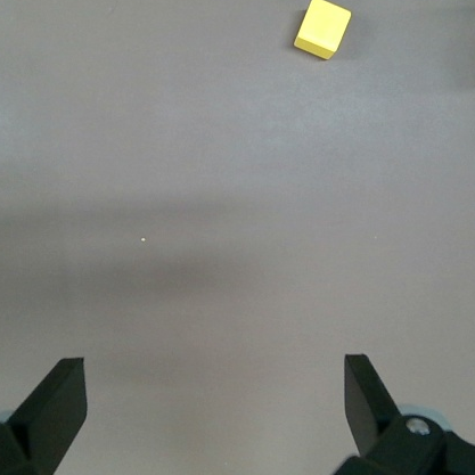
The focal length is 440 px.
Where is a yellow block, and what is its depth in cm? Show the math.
Pixel: (326, 19)
Opposite edges: (304, 21), (341, 36)
Size in pixels = sqrt((341 - 304)^2 + (36 - 21)^2) = 40 px
Actual size ≈ 4.8 cm
Depth = focal length * actual size / size in pixels = 440 * 4.8 / 40 = 52.8 cm
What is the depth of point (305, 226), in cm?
59.1
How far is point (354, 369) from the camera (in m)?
0.142
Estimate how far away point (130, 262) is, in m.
0.602
